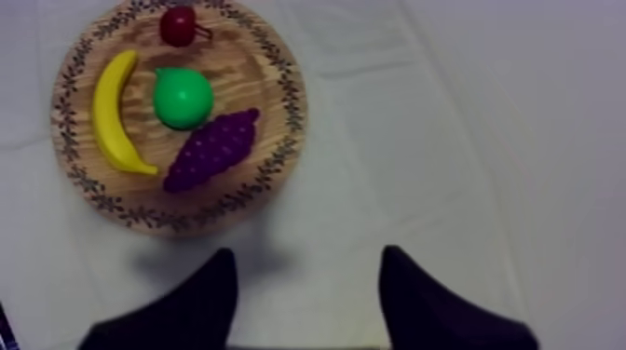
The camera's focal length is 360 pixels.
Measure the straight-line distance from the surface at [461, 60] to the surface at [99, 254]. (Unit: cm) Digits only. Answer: 56.3
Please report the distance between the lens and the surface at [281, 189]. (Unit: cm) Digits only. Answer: 40.6
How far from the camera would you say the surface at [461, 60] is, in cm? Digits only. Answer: 52.7
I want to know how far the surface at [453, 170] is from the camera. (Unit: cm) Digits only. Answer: 51.3
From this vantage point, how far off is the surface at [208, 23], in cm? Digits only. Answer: 39.7
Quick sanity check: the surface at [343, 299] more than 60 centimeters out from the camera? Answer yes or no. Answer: No
